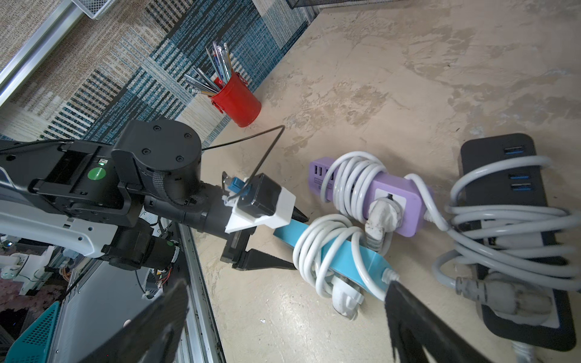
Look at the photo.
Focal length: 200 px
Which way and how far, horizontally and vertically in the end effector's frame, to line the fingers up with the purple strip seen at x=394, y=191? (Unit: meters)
right: 0.115 meters, down: 0.022 meters
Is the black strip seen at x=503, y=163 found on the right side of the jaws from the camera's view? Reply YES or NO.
YES
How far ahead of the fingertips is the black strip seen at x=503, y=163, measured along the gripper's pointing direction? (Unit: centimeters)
10.0 centimeters
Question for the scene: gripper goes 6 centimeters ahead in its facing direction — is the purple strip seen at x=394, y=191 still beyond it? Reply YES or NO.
YES
